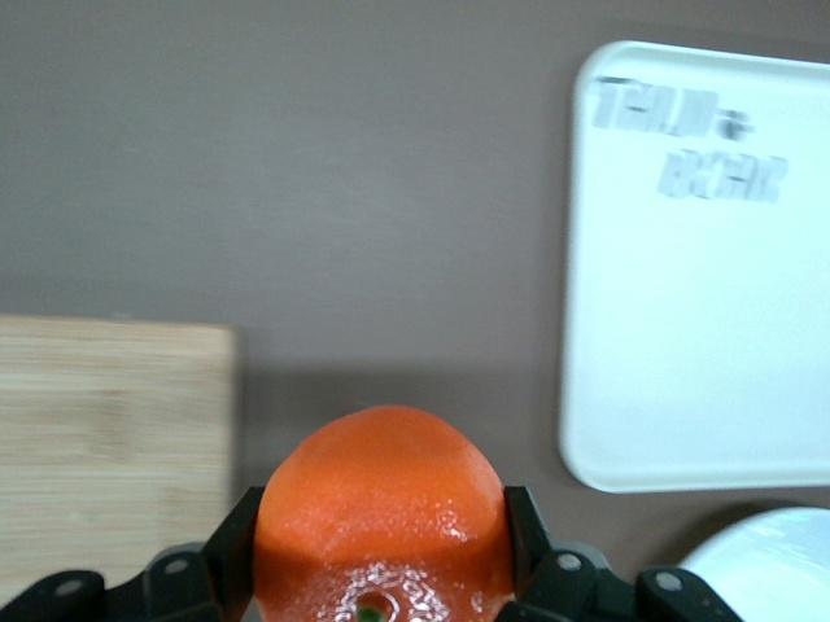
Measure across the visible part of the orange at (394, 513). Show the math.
Actual size ~ 6.6 cm
Edges: (258, 513), (505, 513)
Apparent size = 505 - 258 = 247 px
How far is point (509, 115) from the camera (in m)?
0.290
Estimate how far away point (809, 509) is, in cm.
31.0
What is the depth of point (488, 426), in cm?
29.5
